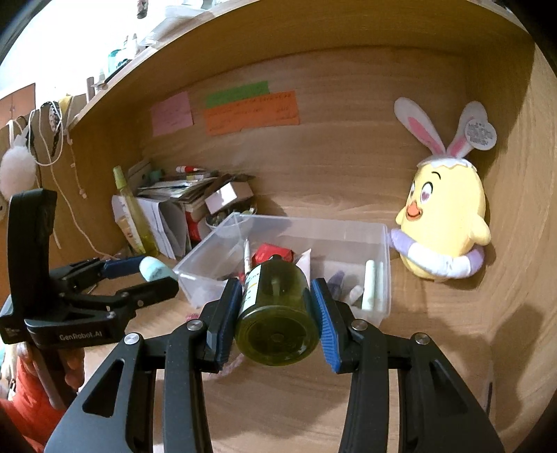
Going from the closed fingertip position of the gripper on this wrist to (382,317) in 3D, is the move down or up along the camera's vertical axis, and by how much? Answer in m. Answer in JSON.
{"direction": "down", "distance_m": 0.042}

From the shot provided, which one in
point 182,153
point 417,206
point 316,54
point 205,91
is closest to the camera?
point 417,206

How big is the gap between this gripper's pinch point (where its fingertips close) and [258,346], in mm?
45

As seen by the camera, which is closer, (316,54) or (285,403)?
(285,403)

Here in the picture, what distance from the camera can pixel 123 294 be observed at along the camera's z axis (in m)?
0.119

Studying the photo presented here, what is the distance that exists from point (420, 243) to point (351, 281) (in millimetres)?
118

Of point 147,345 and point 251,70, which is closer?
point 147,345

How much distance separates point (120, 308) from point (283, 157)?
0.368m

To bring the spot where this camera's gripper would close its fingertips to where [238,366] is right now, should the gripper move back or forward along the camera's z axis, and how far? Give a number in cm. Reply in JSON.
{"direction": "forward", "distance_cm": 8.4}

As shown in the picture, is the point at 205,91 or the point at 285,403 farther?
the point at 205,91

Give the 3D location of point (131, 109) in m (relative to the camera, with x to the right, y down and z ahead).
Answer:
(-0.390, -0.332, 0.419)

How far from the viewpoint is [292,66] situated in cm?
29.5

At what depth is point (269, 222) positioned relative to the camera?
0.357 meters

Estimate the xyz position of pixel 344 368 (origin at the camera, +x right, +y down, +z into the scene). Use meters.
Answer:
(0.024, 0.047, 0.060)

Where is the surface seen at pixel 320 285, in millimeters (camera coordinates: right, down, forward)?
(24, 27, 105)

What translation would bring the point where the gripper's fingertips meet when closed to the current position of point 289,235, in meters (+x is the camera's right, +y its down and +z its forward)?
(0.024, -0.030, 0.228)

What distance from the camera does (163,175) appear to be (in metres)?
0.530

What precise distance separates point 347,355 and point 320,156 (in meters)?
0.362

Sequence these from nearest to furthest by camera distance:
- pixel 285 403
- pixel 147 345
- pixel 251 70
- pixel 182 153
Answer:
pixel 147 345, pixel 285 403, pixel 251 70, pixel 182 153

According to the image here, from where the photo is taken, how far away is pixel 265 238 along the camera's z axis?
0.381 meters

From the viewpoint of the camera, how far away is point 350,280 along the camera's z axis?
0.305 meters

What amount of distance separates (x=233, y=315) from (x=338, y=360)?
0.157 ft

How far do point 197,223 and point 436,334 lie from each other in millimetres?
455

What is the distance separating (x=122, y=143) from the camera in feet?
1.486

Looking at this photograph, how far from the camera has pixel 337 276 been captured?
1.010 ft

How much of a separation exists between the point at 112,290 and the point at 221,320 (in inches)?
17.05

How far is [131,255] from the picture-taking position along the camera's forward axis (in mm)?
443
